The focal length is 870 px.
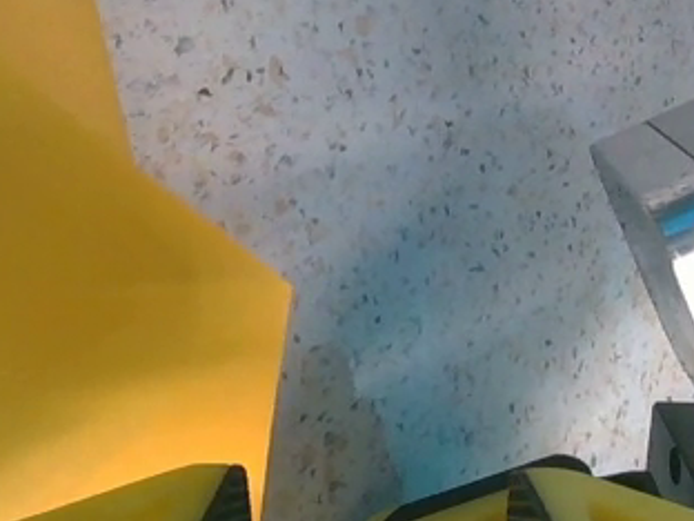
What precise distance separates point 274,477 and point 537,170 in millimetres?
102

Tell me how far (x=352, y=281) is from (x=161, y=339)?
4.5 centimetres

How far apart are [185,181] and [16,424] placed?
0.141 ft

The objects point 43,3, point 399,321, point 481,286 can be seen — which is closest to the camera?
point 43,3

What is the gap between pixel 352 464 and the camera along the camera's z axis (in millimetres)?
171

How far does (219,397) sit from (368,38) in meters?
0.073

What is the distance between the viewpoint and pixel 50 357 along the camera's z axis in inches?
4.82

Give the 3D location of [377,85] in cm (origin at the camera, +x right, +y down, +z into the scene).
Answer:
(0.6, -3.4, 16.8)

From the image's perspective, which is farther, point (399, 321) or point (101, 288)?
point (399, 321)

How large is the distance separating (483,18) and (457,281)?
5.9 centimetres

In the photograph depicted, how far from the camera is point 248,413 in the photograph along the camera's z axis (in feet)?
0.486

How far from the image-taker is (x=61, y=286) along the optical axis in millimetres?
122

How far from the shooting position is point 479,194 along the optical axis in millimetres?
195

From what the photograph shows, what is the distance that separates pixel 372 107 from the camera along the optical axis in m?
0.167

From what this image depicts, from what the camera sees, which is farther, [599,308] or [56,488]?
[599,308]

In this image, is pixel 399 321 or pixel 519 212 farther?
pixel 519 212

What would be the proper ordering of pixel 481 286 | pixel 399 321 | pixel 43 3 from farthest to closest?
pixel 481 286, pixel 399 321, pixel 43 3

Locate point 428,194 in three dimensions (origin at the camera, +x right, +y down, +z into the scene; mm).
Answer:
(17, -14, 182)

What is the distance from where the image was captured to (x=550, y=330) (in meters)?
0.222

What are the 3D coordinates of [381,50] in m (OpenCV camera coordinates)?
(0.007, -0.041, 0.168)

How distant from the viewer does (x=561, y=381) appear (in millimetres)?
227

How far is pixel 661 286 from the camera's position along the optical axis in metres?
0.116

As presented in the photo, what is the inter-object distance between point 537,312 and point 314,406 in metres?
0.078
